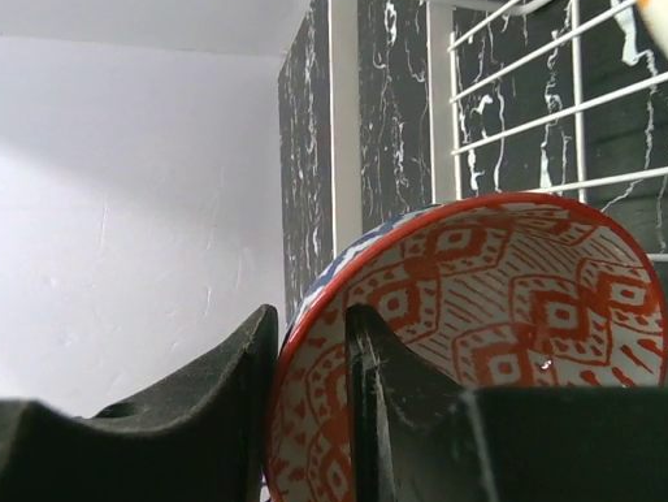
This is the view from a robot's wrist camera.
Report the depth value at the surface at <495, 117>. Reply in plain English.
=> 300 mm from the camera.
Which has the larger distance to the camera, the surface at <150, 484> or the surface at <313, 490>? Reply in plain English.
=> Farther: the surface at <313, 490>
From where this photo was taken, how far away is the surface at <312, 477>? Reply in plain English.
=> I'd say 149 mm.
